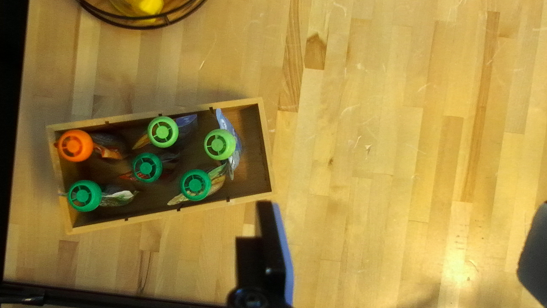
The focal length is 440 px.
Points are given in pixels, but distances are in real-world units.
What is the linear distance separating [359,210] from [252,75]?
0.239 m

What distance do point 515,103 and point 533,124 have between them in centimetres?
3.9

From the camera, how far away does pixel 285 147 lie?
0.623 metres

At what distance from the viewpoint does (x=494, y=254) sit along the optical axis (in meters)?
0.651

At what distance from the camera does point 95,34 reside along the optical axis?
0.597 m

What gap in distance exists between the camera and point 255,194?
0.557m

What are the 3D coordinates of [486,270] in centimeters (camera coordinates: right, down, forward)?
(29.4, 16.3, 64.9)

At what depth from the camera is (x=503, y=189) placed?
0.654 meters

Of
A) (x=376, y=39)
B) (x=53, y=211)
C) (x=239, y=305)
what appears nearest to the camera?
(x=239, y=305)

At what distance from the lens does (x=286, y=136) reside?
0.623 metres

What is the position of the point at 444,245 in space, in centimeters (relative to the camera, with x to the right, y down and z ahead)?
(23.6, 12.8, 64.4)

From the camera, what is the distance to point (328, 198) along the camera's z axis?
2.060 ft

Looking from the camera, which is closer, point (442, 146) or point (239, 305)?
point (239, 305)

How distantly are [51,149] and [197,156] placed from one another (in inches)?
6.57

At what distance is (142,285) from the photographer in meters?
0.598

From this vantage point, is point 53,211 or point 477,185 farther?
point 477,185

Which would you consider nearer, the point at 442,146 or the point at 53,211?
the point at 53,211

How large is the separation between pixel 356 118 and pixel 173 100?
0.835 feet

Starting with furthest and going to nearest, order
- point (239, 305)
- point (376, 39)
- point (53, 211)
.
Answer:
point (376, 39)
point (53, 211)
point (239, 305)

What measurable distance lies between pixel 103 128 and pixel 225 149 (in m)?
0.174

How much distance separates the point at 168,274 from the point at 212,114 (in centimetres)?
24.2

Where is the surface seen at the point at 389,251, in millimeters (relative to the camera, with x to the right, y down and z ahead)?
(159, 137, 635)

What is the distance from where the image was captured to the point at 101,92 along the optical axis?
0.597 metres
